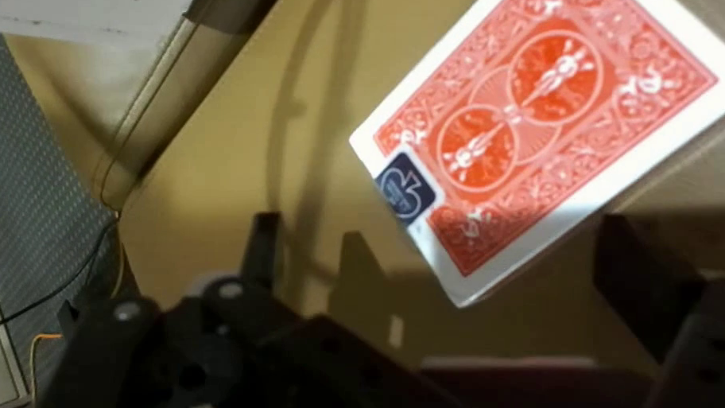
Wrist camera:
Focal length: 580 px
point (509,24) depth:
0.18 meters
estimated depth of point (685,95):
0.15 meters
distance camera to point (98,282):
1.32 meters
